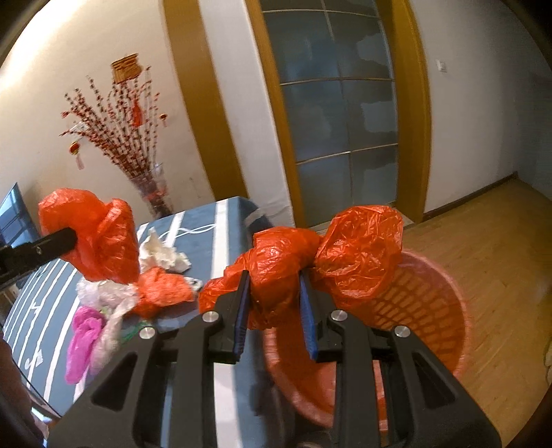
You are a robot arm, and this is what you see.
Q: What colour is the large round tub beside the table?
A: Orange-red.
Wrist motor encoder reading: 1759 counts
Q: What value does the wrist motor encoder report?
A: 1759 counts.
Q: Which sits further from the lens, the surface at (234, 385) or the surface at (395, 78)?
A: The surface at (395, 78).
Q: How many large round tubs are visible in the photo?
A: There is one large round tub.
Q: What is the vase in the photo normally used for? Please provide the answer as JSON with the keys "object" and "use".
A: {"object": "vase", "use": "holding flowers or decorative branches"}
Q: Where along the depth axis is the surface at (437, 328), counting from the camera in millimetres?
A: 225 mm.
Q: what is distance of the orange basket at (431, 310) to the camera
In millimetres, please.
A: 250 mm.
